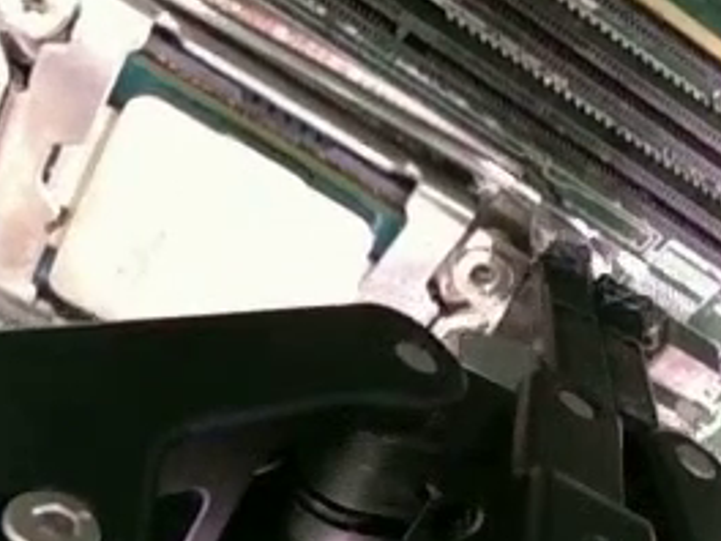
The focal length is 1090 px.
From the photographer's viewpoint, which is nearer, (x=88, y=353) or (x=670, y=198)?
(x=88, y=353)

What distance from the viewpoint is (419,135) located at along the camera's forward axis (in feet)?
0.496

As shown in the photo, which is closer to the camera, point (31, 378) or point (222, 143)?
point (31, 378)

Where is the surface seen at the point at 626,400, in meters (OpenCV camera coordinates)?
(0.031, 0.015, 0.125)

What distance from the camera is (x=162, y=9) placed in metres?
0.146

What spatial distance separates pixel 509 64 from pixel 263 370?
2.41 inches

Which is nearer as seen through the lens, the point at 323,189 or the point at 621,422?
the point at 621,422

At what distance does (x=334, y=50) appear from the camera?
146mm

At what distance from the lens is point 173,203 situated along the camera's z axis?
0.524 feet

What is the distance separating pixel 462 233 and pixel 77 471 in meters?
0.086

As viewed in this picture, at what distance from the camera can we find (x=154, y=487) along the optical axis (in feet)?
0.269

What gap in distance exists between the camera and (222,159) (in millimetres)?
154

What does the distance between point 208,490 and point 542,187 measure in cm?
7.5

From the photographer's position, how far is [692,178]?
0.148 m

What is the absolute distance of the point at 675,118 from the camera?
0.459 ft

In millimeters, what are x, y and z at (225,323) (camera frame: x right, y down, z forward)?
(-12, 5, 104)

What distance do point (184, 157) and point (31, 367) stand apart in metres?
0.071

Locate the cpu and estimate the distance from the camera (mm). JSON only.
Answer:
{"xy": [203, 198], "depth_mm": 158}
